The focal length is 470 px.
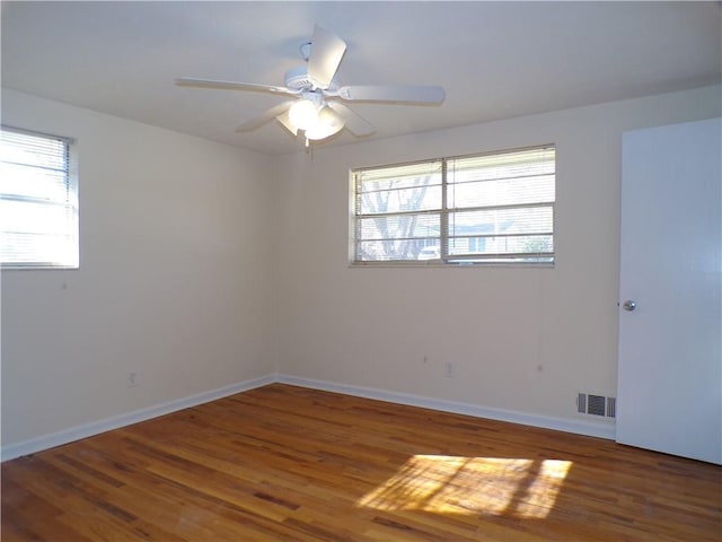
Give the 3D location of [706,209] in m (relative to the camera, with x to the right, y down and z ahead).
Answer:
(2.16, -0.38, 2.92)

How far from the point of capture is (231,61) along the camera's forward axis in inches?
105

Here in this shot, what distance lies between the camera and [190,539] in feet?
6.94

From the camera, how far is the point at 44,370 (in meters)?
3.18

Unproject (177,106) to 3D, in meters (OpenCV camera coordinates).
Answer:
(-1.33, -1.19, 3.40)

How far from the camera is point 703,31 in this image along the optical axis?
7.59 feet

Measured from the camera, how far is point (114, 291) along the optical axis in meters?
3.61

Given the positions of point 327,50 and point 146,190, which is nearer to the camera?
point 327,50

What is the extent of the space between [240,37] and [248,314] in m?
2.93

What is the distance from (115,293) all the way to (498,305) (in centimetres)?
301

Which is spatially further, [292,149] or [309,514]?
[292,149]

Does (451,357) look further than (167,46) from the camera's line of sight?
Yes

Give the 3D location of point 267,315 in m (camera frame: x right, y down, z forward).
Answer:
(-0.99, 0.47, 4.96)

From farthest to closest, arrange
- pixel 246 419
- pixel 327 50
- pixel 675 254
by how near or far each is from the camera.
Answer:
1. pixel 246 419
2. pixel 675 254
3. pixel 327 50

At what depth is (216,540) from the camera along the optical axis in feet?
6.90

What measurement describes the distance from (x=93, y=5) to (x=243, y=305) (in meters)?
3.03

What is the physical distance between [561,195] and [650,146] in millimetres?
649

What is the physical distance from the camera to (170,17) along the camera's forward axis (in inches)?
86.7

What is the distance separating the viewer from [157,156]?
12.8ft

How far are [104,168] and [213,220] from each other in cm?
107

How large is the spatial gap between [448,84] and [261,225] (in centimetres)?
258

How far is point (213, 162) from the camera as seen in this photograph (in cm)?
438

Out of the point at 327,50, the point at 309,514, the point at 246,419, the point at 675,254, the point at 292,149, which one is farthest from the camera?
the point at 292,149
